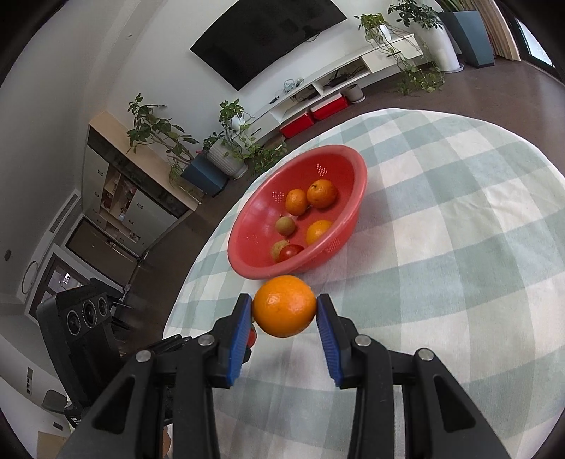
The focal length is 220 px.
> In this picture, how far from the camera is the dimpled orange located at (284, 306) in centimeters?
10.9 centimetres.
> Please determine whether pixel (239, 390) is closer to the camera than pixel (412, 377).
No.
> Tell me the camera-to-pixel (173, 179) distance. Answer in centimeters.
272.5 centimetres.
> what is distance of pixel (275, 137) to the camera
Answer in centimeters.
215.2 centimetres.
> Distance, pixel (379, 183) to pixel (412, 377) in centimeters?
23.1 centimetres.
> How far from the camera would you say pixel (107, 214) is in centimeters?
379.1 centimetres.
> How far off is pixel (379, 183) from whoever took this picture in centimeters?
24.2 centimetres.
